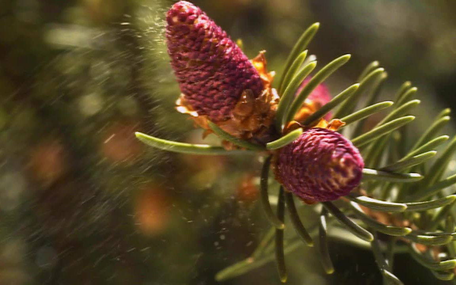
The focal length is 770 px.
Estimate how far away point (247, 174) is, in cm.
16.8
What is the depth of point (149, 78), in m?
0.145
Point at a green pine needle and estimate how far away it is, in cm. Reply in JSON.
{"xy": [187, 146], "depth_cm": 12.8}
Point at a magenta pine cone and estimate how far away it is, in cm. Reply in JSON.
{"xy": [319, 166], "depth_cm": 11.9}
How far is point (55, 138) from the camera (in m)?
0.157
